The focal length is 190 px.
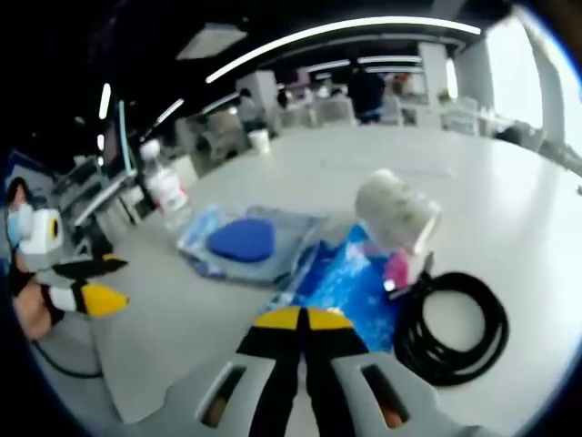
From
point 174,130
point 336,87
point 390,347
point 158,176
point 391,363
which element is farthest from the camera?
point 174,130

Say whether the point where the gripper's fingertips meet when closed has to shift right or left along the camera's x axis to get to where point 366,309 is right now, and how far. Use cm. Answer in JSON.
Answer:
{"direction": "right", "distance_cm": 4.0}

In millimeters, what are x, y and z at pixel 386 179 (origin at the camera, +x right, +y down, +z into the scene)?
(87, -42, 176)

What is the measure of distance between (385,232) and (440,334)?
0.342 feet

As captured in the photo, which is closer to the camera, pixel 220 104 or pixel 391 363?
pixel 391 363

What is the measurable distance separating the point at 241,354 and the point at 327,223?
0.190 meters

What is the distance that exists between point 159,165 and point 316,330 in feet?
0.988

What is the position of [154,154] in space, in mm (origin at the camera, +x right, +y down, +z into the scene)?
(-223, -104, 219)

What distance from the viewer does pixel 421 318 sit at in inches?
4.24

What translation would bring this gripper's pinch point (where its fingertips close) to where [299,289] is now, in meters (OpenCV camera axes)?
(-0.012, 0.004, 0.035)

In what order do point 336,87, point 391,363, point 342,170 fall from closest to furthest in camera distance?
1. point 391,363
2. point 342,170
3. point 336,87

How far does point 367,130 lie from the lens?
71.8cm

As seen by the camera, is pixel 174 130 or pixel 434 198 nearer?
pixel 434 198

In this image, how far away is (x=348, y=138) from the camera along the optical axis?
2.066ft

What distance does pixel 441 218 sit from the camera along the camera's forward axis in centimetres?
20.7

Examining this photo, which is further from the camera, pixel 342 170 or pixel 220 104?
pixel 220 104

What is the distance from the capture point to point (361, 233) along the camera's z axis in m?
0.172

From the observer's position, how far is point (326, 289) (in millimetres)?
140

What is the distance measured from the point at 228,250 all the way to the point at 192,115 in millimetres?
4875

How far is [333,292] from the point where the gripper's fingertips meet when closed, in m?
0.018

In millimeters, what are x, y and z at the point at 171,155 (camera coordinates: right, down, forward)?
(-3048, -1584, 3628)

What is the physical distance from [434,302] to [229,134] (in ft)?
13.920

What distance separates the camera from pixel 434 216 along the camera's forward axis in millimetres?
138

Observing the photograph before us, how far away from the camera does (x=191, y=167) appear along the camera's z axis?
177.7 centimetres

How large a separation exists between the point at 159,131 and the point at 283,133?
125.58 inches

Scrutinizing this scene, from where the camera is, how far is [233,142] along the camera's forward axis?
359.9cm

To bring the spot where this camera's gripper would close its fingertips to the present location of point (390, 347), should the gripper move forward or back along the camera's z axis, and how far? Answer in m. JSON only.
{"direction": "back", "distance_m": 0.021}
